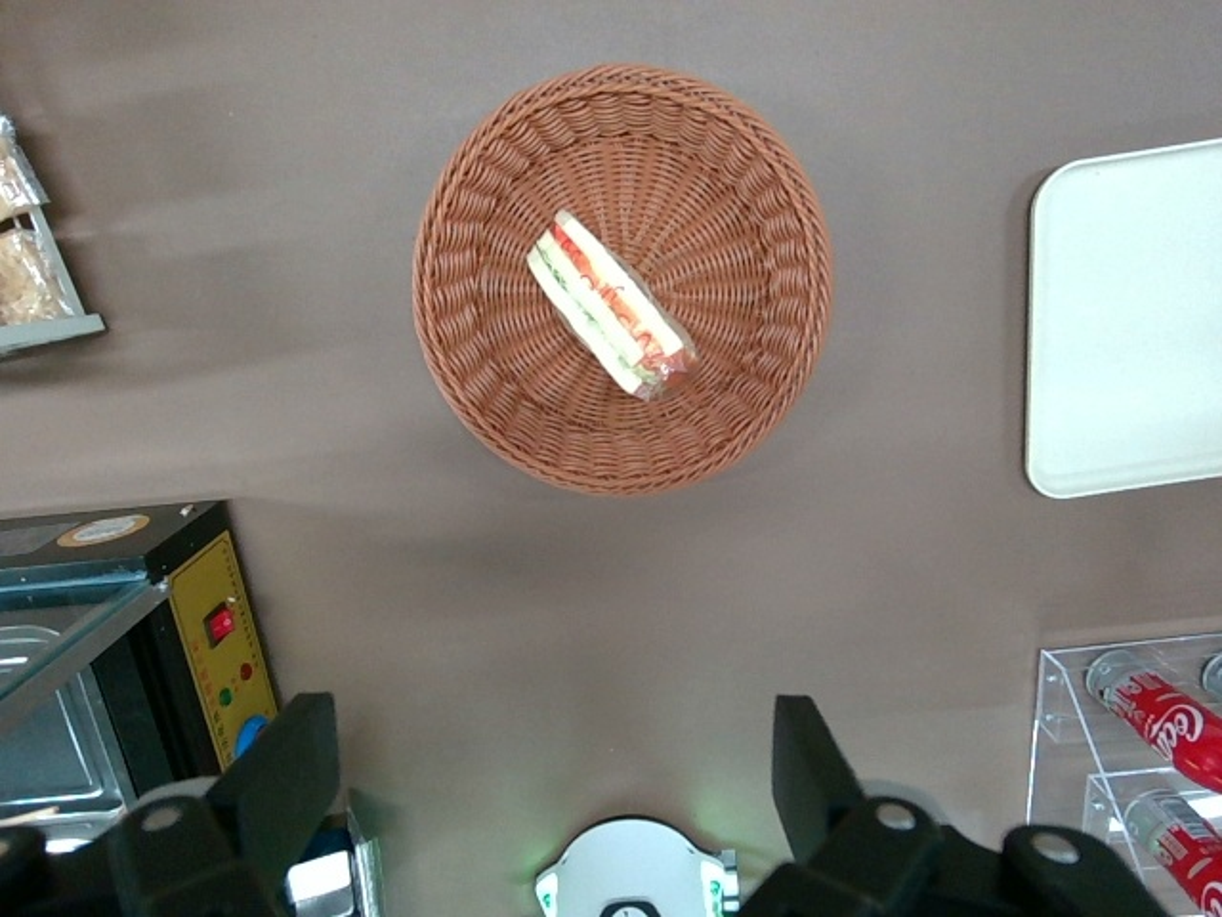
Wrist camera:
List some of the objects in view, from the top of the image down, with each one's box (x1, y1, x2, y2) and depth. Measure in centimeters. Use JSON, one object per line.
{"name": "brown wicker basket", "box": [414, 65, 832, 495], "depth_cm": 53.2}
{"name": "white tray", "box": [1027, 139, 1222, 499], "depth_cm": 57.0}
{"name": "packaged bread", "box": [527, 210, 697, 401], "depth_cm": 47.6}
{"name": "black and yellow oven", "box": [0, 502, 277, 848], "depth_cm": 50.3}
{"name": "red soda bottle", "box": [1086, 650, 1222, 793], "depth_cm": 58.4}
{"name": "red soda bottle", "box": [1125, 789, 1222, 917], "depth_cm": 62.4}

